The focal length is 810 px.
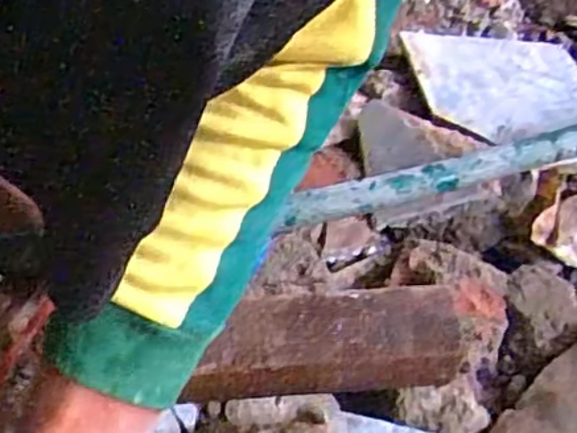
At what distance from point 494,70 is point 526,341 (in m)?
0.23

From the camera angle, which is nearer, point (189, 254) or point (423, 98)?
point (189, 254)

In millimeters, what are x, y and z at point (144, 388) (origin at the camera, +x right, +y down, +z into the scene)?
(-60, 71, 337)

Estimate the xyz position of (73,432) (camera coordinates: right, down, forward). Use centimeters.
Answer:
(-8.7, 8.8, 32.9)

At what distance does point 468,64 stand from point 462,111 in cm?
6.7

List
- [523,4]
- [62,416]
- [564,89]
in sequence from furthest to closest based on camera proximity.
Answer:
[523,4], [564,89], [62,416]

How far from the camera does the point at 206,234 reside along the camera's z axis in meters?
0.33

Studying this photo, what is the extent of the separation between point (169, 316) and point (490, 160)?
9.18 inches

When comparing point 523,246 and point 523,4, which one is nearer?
point 523,246

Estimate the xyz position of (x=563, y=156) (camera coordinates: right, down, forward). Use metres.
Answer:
(0.170, -0.037, 0.507)

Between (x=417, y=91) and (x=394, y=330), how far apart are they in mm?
236

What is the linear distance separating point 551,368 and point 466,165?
12.2cm

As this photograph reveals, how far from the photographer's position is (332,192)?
0.45m

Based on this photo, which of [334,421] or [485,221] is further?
[485,221]

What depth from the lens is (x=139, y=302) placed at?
1.083 ft

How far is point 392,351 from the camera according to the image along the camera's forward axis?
0.42 meters

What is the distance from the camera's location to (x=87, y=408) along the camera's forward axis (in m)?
0.33

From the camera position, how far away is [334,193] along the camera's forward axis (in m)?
0.45

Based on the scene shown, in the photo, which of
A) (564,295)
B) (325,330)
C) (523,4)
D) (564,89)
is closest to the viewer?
(325,330)

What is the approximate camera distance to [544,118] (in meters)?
0.56

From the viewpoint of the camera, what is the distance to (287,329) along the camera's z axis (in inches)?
16.60

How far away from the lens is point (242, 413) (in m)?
0.44
